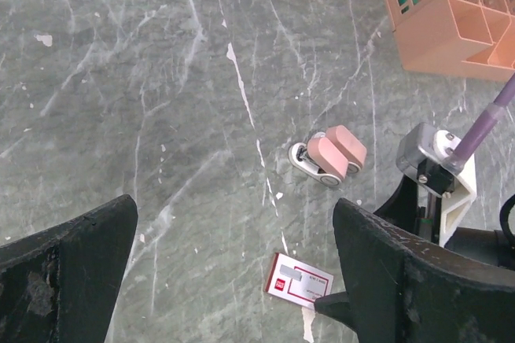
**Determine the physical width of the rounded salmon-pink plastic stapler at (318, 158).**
6.1 centimeters.

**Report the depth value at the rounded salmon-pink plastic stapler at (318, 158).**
34.7 centimeters.

